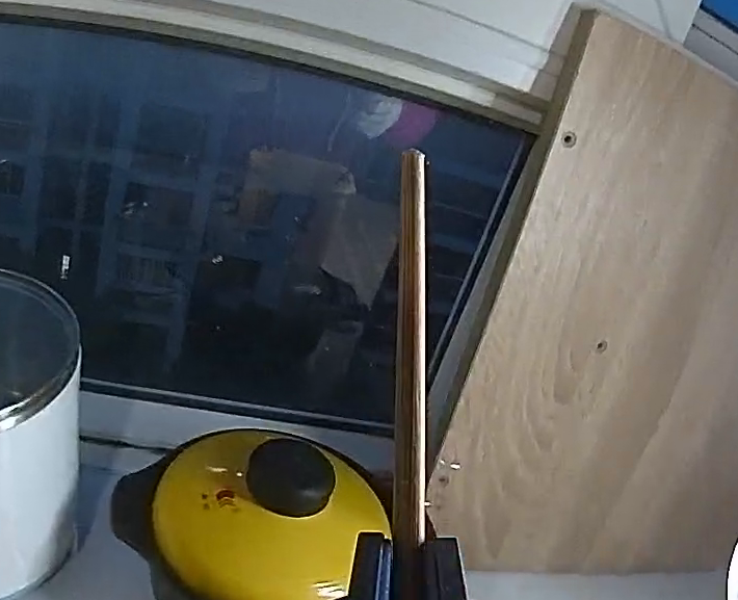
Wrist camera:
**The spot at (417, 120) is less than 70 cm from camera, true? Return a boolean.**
true

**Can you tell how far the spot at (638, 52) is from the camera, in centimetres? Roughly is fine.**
~35 cm

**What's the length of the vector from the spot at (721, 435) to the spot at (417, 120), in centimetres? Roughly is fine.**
~36 cm

